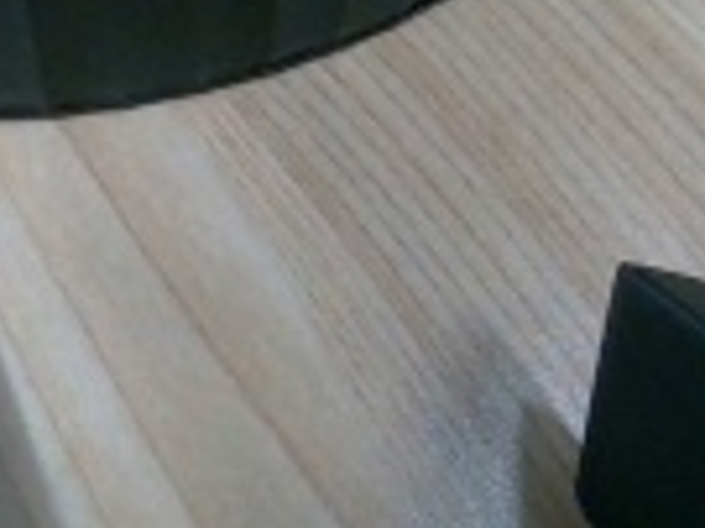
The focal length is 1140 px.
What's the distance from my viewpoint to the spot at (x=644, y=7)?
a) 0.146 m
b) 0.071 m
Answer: a) 0.146 m
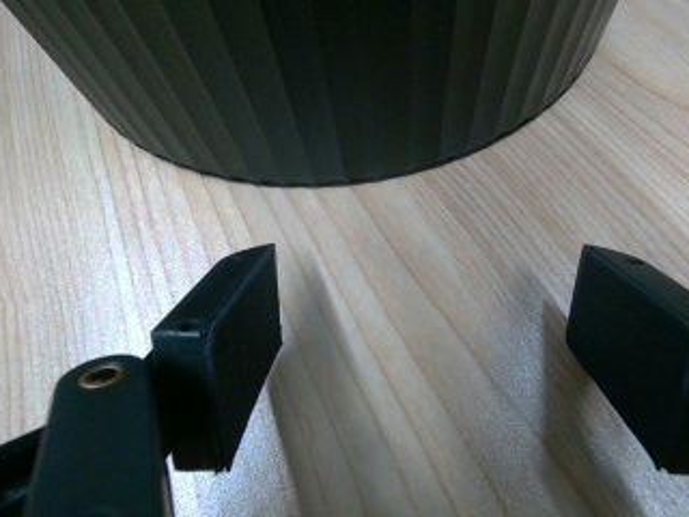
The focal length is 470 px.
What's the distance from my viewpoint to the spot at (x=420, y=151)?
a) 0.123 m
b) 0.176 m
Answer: a) 0.123 m
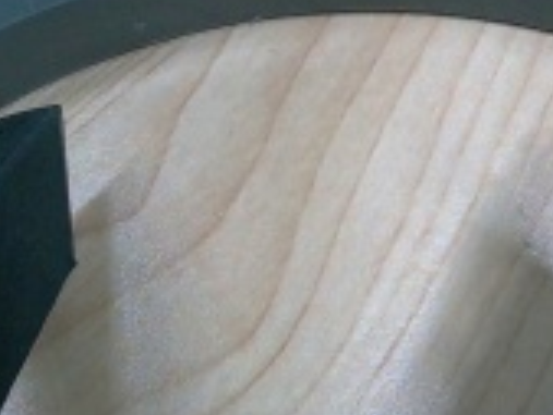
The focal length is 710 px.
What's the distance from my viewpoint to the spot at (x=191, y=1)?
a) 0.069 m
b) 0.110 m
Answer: b) 0.110 m
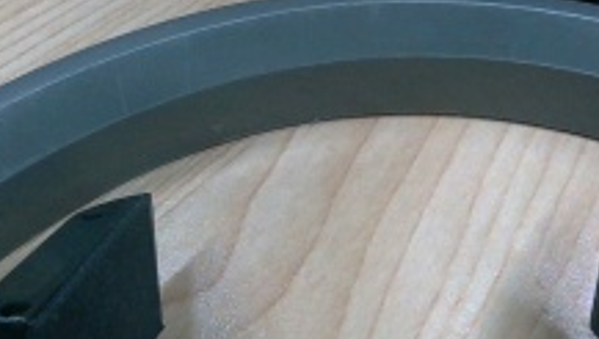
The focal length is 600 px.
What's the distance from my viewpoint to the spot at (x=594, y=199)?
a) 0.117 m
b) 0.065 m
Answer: a) 0.117 m
